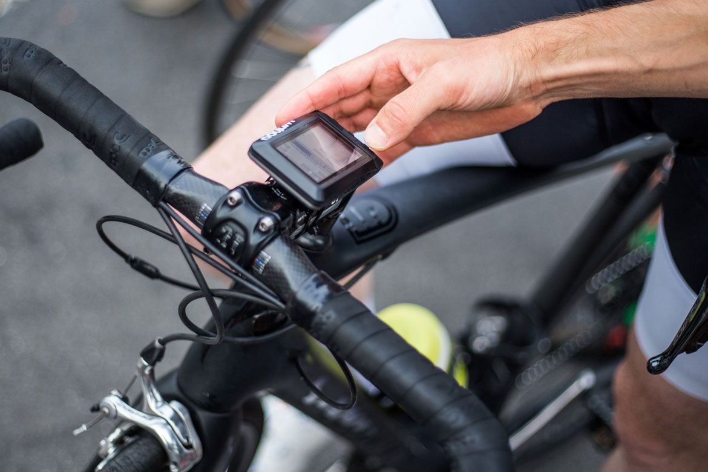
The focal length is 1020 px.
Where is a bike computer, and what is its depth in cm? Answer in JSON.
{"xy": [315, 159], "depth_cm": 62.5}
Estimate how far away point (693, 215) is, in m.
0.787
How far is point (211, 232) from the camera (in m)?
0.598
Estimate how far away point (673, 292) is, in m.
0.820
